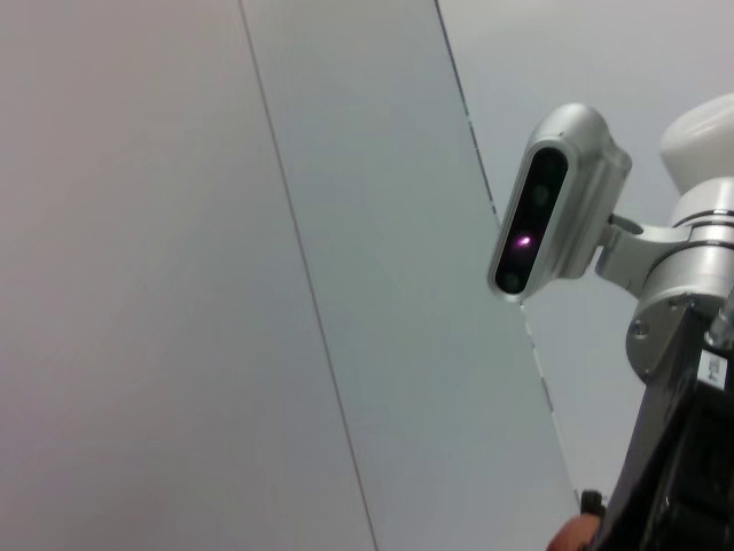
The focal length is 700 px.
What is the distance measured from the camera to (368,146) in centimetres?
79.5

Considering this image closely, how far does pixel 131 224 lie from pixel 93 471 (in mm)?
177

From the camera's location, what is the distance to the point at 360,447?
640 mm

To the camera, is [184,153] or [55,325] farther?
[184,153]

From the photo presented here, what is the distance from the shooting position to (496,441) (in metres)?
0.823

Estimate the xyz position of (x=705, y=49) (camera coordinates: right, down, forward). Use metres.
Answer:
(0.405, -0.267, 0.824)

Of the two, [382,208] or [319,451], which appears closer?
[319,451]

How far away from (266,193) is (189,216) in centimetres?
9.7

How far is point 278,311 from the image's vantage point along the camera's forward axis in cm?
60.7

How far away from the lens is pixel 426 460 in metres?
0.711

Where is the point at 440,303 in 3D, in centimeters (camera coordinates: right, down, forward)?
(9.5, 2.9, 81.6)

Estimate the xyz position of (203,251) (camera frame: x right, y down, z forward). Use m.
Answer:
(-0.125, -0.021, 0.563)

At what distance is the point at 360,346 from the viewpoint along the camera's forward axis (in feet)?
2.234

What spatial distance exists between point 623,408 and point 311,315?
1.569ft

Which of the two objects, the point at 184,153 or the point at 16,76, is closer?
the point at 16,76

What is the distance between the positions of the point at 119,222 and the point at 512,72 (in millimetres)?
637

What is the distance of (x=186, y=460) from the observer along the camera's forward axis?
1.628ft

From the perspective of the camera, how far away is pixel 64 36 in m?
0.522

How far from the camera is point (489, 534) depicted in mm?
758

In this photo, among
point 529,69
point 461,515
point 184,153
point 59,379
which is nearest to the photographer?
point 59,379

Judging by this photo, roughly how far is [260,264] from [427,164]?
1.152 feet

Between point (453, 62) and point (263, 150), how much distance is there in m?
0.464

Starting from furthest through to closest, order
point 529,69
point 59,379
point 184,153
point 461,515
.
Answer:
point 529,69 → point 461,515 → point 184,153 → point 59,379
